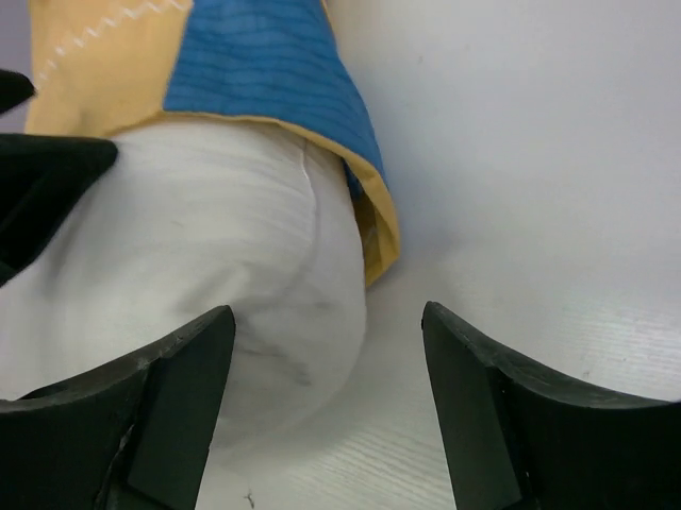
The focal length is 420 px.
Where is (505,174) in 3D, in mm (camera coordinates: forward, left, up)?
(329, -128, 65)

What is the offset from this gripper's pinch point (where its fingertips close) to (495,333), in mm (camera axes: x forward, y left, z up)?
(154, -115, -35)

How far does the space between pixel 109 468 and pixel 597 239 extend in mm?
310

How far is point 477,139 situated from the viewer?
1.141 ft

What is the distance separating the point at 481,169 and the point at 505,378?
287 mm

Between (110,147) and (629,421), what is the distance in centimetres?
22.2

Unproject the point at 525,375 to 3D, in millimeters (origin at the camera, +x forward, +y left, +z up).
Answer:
(84, -37, -24)

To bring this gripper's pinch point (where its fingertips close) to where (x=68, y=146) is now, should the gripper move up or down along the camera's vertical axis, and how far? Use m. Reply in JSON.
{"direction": "up", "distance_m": 0.069}

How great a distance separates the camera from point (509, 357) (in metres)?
0.095

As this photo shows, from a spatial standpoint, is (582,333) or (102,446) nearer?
(102,446)

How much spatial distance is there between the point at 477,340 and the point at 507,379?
0.026 m

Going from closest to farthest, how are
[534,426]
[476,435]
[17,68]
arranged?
1. [534,426]
2. [476,435]
3. [17,68]

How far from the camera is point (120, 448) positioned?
0.074 metres

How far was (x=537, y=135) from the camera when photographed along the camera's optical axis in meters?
0.325

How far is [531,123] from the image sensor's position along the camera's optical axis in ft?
1.081

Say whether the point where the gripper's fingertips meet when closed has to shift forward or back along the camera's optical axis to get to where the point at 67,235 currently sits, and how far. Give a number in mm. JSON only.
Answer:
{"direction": "forward", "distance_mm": 45}

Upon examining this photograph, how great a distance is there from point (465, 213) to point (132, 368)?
0.292 meters

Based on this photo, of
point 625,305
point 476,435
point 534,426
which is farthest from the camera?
point 625,305

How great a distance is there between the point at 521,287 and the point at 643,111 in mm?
151

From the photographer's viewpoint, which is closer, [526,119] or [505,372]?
[505,372]

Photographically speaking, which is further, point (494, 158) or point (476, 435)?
point (494, 158)

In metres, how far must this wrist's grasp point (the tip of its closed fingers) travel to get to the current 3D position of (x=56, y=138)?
0.144

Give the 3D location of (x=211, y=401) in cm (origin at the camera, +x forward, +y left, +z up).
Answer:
(12.3, 3.8, -4.2)

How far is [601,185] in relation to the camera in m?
0.294

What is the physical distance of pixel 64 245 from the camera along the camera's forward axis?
0.194 m

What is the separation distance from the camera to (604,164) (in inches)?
11.68

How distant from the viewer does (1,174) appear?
6.58 inches
